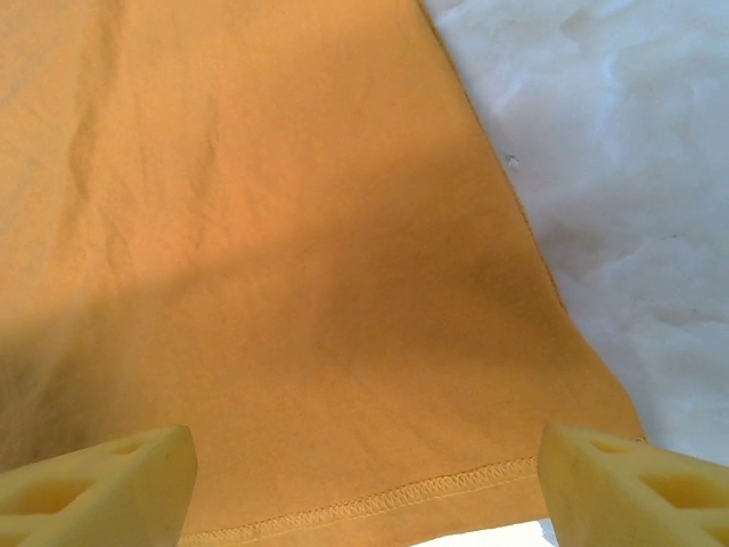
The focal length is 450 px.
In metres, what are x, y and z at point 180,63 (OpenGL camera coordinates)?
(-0.098, 0.115, -0.237)

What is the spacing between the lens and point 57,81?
26.8cm

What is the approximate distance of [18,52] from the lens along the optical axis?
0.929 ft

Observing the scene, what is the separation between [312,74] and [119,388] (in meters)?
0.180

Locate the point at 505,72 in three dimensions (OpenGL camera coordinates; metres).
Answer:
(0.056, 0.083, -0.178)

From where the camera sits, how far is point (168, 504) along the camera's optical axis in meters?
0.083

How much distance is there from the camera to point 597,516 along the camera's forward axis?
72mm

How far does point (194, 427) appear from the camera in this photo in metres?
0.206

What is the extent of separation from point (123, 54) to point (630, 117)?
0.260 meters

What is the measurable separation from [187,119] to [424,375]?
175 millimetres

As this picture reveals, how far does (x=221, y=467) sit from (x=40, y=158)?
21.3cm

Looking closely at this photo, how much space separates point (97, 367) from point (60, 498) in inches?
7.26

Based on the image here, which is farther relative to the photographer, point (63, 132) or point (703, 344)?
point (63, 132)

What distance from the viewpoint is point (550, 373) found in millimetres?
160

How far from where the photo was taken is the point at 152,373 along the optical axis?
217mm

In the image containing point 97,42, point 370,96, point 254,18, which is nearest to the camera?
point 370,96

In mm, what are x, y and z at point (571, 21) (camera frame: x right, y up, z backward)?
(80, 100, -172)

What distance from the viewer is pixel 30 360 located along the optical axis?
246 mm

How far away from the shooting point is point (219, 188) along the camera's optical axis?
21.8 cm

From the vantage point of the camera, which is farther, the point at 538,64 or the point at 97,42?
the point at 97,42

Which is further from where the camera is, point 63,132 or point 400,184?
point 63,132

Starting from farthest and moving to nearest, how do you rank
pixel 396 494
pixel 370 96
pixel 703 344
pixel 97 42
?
pixel 97 42
pixel 370 96
pixel 396 494
pixel 703 344

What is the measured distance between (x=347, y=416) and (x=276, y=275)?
0.227 ft
